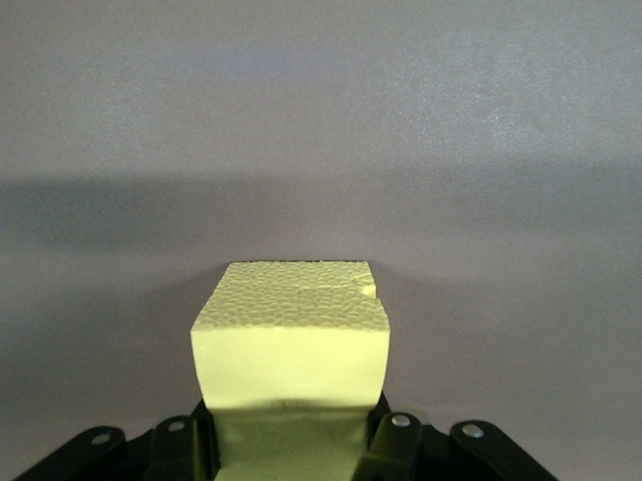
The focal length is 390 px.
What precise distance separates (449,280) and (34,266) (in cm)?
18.3

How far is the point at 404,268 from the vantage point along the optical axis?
0.17 metres

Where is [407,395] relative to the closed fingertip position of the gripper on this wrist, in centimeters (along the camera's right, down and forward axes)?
(5.1, 1.4, 2.3)

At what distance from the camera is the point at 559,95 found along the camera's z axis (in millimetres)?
157

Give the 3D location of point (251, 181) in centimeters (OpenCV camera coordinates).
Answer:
(-3.0, -2.5, 16.2)

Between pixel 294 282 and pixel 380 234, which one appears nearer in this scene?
pixel 294 282

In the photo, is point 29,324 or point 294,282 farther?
point 29,324

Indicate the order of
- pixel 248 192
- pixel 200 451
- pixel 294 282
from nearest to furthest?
pixel 200 451, pixel 294 282, pixel 248 192

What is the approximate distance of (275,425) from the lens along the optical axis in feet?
0.37

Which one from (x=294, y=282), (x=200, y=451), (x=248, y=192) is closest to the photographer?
(x=200, y=451)

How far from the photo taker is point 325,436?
0.375 feet

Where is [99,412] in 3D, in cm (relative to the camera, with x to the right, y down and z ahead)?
(-10.8, 8.2, 18.5)

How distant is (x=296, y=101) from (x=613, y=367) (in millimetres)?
193

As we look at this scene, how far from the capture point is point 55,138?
6.15 inches

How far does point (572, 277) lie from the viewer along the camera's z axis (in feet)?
0.57

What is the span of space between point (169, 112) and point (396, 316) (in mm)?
130

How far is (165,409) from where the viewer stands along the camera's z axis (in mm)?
185

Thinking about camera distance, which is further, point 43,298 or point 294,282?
point 43,298

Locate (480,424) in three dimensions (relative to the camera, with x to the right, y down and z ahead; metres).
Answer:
(0.044, 0.051, 0.108)

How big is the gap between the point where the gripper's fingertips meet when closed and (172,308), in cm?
6.5

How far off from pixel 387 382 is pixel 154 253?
0.12m

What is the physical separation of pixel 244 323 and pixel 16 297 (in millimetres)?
132

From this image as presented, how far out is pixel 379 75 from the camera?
0.505 feet

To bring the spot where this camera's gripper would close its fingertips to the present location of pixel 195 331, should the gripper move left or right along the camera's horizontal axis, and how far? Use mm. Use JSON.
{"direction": "left", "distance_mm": 24}

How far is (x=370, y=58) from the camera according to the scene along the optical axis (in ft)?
0.50

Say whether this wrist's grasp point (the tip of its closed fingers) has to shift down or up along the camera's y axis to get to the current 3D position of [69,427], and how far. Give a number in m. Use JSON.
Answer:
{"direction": "down", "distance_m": 0.030}

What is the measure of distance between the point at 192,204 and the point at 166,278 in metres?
0.04
